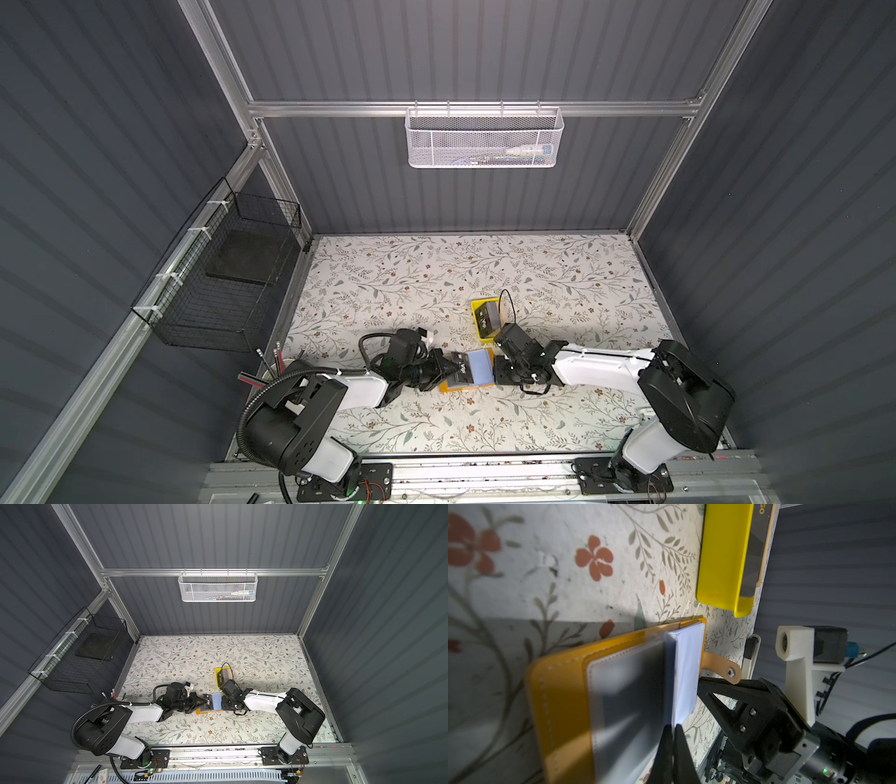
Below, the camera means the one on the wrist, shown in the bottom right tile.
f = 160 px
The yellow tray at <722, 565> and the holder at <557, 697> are 5.4 inches apart.
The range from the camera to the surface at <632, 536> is 3.2 inches.
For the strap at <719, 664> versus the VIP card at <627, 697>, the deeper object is the strap.
